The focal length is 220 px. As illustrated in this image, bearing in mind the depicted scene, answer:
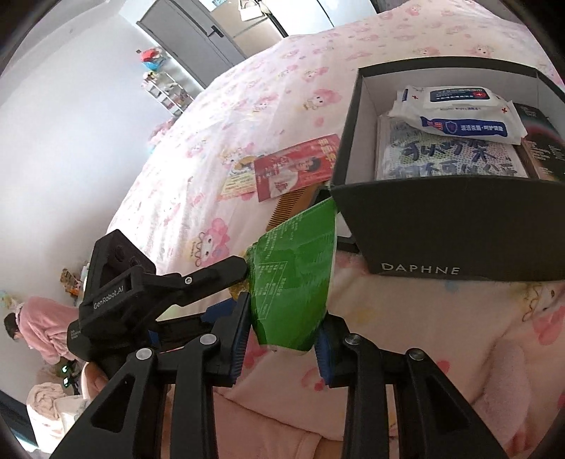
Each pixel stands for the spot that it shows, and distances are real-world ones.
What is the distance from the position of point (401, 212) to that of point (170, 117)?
2.75 meters

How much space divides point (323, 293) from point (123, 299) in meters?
0.11

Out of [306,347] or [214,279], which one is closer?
[306,347]

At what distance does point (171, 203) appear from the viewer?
0.45 meters

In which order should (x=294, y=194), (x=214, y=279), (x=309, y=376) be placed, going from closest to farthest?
(x=214, y=279) < (x=309, y=376) < (x=294, y=194)

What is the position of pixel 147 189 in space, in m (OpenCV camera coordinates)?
(-0.470, -0.188, 0.656)

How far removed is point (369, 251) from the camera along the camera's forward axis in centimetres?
14.8

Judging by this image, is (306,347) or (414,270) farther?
(414,270)

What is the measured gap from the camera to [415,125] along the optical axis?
0.15 m

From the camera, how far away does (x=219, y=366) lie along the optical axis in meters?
0.07

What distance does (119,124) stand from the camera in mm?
1573

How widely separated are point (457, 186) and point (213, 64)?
3.01 metres

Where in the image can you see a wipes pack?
[459,117]

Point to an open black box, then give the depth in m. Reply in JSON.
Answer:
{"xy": [441, 226], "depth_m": 0.098}

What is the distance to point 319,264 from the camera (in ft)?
0.32

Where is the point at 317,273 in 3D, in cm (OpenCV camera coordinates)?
(1.7, 1.4, 9.7)

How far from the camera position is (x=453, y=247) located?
106mm

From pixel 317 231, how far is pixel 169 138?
1.08m

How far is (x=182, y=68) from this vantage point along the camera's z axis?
196.3 centimetres
